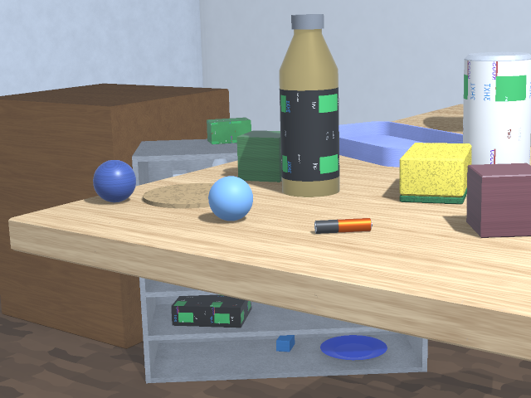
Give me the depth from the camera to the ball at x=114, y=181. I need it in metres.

about 0.83 m

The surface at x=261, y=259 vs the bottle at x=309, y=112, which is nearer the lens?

the surface at x=261, y=259

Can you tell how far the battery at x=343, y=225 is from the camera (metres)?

about 0.72 m

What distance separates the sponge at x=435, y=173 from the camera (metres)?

about 0.81 m

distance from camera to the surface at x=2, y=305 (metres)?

about 3.33 m

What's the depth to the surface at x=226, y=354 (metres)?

about 2.87 m

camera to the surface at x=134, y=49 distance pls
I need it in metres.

about 4.15 m

